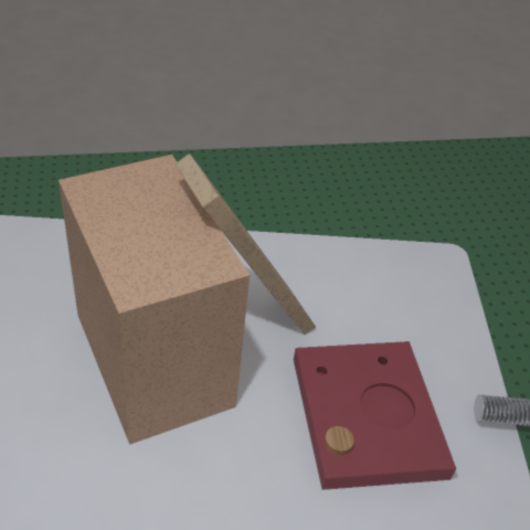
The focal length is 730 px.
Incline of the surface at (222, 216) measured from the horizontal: 90°
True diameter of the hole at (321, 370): 0.8cm
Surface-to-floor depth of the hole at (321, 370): 0.7cm
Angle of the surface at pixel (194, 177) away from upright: 61°
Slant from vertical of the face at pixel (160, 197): 90°
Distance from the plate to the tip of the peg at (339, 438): 0.6cm
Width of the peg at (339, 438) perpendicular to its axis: 1.9cm
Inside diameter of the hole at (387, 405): 4.0cm
